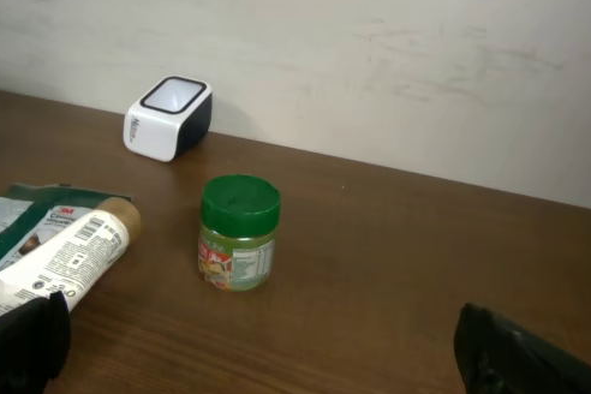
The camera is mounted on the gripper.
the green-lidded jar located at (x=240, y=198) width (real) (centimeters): 6.0
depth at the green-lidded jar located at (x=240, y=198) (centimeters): 31.7
